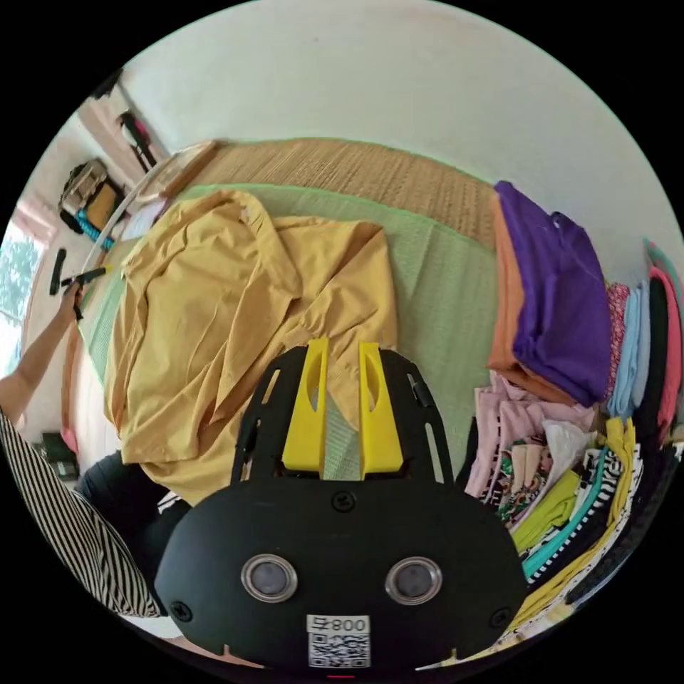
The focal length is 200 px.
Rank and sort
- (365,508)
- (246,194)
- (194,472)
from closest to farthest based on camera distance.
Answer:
(365,508) → (194,472) → (246,194)

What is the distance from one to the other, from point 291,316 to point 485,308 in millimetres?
383

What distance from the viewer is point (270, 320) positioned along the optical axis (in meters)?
0.348

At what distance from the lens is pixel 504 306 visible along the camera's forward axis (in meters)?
0.276

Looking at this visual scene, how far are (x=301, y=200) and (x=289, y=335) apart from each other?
1.201ft

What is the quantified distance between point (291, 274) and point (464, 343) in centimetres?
35.4

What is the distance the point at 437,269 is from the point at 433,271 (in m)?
0.011

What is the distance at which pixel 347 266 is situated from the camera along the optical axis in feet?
1.206

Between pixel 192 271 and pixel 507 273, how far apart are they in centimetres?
71.9

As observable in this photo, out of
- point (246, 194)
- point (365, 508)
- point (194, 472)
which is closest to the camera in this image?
point (365, 508)

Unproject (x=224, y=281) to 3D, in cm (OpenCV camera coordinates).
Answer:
(-26.7, -14.7, 38.4)

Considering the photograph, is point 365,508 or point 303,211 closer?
point 365,508

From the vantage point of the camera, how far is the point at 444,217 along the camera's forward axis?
0.386 meters

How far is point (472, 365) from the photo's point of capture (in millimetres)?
318

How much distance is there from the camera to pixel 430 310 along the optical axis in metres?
0.343

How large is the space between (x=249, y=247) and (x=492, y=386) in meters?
0.586

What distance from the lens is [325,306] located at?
348 mm

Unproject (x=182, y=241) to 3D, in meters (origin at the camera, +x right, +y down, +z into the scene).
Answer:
(-0.488, -0.318, 0.428)

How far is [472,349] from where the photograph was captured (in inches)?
12.72

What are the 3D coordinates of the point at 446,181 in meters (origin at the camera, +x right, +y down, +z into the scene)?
(0.297, -0.480, 0.409)

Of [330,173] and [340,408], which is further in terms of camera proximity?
[330,173]

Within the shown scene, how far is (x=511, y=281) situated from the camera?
269 millimetres
